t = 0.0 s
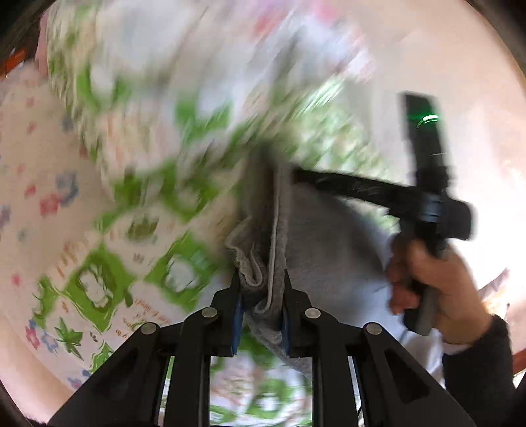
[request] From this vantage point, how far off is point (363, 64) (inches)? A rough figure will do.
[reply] About 13 inches.
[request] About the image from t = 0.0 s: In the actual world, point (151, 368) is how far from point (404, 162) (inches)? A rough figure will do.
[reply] About 25 inches.
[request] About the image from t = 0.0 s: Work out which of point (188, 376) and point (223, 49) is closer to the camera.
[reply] Point (188, 376).
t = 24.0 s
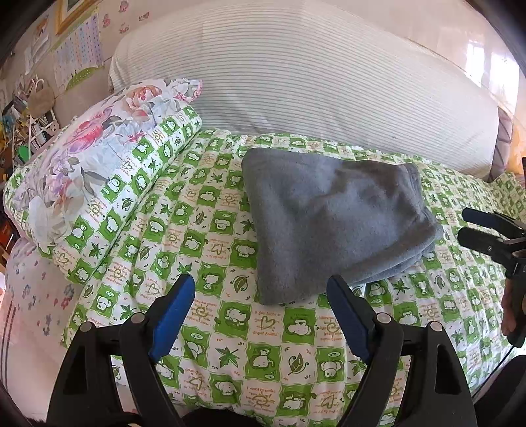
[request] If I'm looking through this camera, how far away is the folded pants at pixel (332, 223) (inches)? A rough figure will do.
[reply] About 10 inches.
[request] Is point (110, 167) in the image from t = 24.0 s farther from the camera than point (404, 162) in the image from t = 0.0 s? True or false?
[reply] False.
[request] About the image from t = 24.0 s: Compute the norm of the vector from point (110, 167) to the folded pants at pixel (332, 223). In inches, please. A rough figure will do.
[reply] About 13 inches.
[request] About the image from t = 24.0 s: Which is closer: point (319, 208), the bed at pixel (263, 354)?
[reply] The bed at pixel (263, 354).
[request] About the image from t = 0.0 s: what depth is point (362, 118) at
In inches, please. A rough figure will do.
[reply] About 17 inches.
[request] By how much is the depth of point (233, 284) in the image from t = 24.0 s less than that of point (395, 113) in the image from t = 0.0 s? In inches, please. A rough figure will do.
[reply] 5 inches.
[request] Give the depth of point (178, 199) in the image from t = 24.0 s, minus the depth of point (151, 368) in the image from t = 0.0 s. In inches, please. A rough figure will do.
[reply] 11 inches.
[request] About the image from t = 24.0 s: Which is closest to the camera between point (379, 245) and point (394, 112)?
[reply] Point (379, 245).
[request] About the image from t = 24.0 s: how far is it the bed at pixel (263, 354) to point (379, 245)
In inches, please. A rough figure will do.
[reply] About 8 inches.
